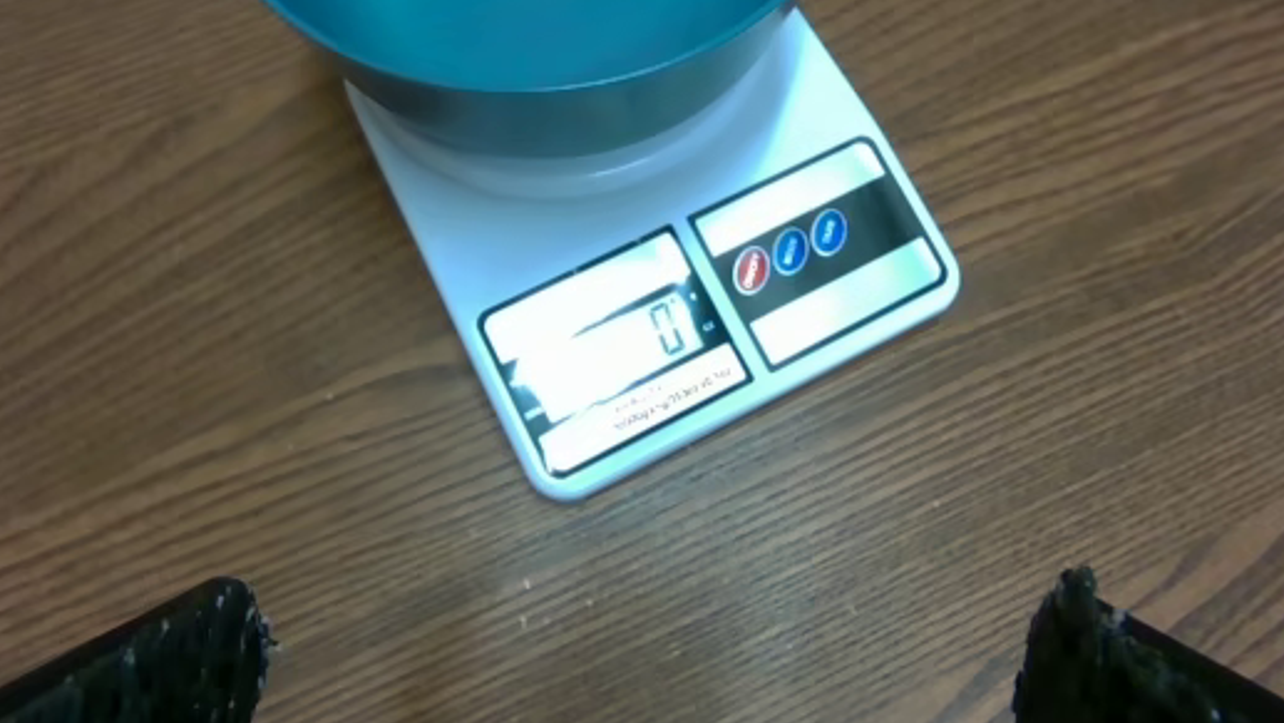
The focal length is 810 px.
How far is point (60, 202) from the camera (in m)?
0.277
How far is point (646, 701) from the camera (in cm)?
23.3
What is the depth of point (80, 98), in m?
0.289
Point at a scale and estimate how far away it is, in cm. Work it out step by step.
Position in the image: (669, 274)
Endpoints: (446, 301), (857, 96)
Apparent size = sqrt((857 - 446)^2 + (301 - 96)^2) = 459 px
Actual size ≈ 15.0 cm
Distance from the camera = focal length * actual size / apparent size = 810 * 15.0 / 459 = 26.5 cm
